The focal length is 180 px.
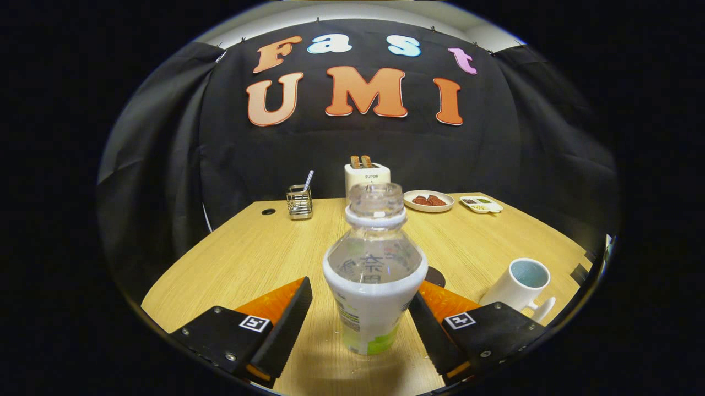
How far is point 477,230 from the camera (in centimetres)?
40.5

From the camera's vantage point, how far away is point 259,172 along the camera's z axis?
0.715m

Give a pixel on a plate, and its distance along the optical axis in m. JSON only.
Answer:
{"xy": [428, 201], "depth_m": 0.589}

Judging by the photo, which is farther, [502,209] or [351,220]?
[502,209]

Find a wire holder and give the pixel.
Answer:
(299,202)

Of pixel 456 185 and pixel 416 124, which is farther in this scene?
pixel 456 185

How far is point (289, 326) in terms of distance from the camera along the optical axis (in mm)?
83

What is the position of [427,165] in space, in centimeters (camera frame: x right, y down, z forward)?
(30.6, -19.8, 73.2)

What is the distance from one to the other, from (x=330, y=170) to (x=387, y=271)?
0.673 meters

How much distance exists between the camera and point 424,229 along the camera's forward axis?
1.449 ft

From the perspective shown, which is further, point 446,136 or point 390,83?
point 446,136

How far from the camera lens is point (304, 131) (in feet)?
2.151

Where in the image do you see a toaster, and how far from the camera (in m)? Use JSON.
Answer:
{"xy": [367, 177], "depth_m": 0.456}

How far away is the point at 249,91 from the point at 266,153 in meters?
0.396

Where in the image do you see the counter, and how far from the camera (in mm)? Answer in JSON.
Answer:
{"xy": [259, 258], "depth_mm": 337}

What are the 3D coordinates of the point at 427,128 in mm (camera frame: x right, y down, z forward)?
(305, -383, 675)

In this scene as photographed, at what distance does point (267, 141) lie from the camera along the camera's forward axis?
2.185 ft

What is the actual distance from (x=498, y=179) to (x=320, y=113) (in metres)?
0.987

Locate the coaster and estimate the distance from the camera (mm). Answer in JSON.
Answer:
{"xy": [435, 276], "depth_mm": 275}

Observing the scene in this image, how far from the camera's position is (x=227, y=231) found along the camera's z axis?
0.452m

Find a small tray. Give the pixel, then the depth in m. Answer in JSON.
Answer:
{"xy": [481, 204], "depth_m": 0.542}

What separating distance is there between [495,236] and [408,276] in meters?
0.435

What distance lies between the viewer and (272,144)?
26.48 inches
